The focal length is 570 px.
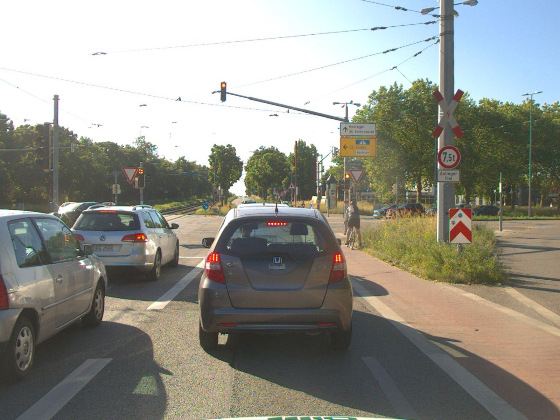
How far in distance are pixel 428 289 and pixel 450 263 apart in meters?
2.00

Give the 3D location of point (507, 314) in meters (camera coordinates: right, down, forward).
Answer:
(3.38, 1.48, 8.40)

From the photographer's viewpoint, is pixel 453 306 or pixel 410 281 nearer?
pixel 453 306

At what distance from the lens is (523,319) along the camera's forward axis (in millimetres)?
7988

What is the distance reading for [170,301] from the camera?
8995 mm

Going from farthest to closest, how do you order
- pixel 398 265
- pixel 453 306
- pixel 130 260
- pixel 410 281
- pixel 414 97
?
pixel 414 97 > pixel 398 265 > pixel 410 281 > pixel 130 260 > pixel 453 306

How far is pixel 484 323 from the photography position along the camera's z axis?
766 centimetres

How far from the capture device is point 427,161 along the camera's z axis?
73.9 m

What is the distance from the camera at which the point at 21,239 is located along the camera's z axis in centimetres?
561

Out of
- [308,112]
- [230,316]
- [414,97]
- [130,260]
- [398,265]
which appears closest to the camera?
[230,316]

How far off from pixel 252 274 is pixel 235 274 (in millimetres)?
192

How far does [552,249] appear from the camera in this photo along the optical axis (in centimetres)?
2107

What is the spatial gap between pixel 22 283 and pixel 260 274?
2188 millimetres

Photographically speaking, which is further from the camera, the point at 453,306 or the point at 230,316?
the point at 453,306

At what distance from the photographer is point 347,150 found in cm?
2996

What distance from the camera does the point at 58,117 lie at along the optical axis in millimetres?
14112

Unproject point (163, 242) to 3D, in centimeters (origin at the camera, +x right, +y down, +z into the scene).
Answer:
(-255, 69, 1246)

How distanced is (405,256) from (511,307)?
239 inches

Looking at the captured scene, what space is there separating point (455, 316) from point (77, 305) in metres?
5.17

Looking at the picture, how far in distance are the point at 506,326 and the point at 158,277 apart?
22.8 feet

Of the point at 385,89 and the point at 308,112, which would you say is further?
the point at 385,89

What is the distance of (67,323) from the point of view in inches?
243

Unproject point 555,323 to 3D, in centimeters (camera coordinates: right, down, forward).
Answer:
(381, 149, 781)
